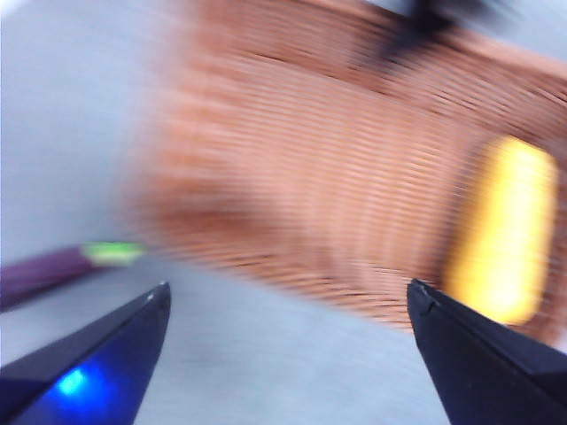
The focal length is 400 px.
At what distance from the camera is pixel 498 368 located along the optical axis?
0.269ft

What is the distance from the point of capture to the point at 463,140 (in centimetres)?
34.2

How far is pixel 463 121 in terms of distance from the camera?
339 mm

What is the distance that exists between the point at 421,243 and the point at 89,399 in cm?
32.5

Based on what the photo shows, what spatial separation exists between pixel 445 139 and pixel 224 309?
0.252 m

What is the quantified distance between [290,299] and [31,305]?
0.255m

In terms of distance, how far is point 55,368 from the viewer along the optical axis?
0.080 m

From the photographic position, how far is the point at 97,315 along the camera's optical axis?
0.391m

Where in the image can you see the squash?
[505, 230]

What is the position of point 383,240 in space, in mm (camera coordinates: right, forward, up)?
(84, 364, -24)

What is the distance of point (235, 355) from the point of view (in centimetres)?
37.5

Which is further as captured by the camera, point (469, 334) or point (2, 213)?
point (2, 213)

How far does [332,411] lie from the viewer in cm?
35.9

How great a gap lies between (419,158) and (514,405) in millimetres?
293

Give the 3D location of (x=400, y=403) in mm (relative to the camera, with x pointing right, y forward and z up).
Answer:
(98, 360, -169)

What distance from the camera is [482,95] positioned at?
32.6 centimetres

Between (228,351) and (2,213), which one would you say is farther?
(2,213)

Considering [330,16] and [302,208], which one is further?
[302,208]

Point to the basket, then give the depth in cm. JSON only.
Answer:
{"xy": [337, 177], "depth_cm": 34.7}
